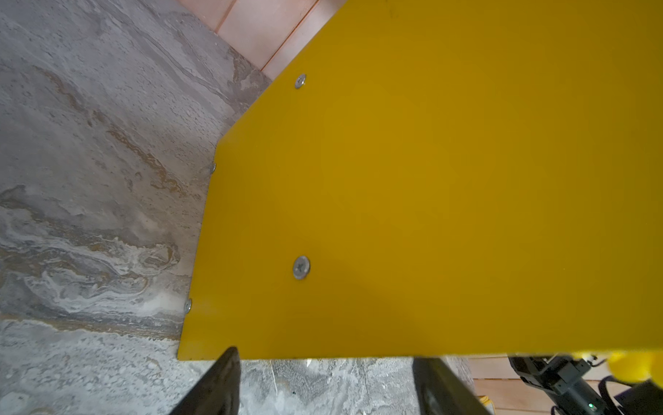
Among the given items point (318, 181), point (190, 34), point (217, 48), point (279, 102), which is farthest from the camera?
point (217, 48)

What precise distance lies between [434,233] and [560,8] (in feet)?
0.249

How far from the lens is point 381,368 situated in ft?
1.178

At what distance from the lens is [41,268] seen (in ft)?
0.469

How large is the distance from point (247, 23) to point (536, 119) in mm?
364

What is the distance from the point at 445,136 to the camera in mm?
91

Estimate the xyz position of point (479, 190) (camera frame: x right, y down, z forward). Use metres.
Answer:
(0.046, -0.005, 0.078)

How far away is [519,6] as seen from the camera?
89mm

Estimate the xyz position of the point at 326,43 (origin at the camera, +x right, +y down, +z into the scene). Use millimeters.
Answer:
(-4, -107, 174)

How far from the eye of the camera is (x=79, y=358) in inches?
5.59

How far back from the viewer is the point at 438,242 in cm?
8.1

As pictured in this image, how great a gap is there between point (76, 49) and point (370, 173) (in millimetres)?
264

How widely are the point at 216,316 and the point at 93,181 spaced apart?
13.3cm

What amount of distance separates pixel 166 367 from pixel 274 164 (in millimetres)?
158

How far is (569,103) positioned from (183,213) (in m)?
0.251

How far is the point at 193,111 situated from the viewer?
0.262 meters

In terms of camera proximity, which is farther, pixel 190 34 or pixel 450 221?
pixel 190 34

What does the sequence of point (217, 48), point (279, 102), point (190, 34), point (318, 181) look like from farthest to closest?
1. point (217, 48)
2. point (190, 34)
3. point (279, 102)
4. point (318, 181)

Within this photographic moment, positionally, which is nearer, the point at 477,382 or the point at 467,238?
the point at 467,238

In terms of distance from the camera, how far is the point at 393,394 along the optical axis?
1.187 ft

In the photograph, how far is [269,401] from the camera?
0.218 m

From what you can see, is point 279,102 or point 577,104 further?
point 279,102

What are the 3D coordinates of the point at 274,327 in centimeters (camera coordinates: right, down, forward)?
(-2.8, 5.5, 11.8)
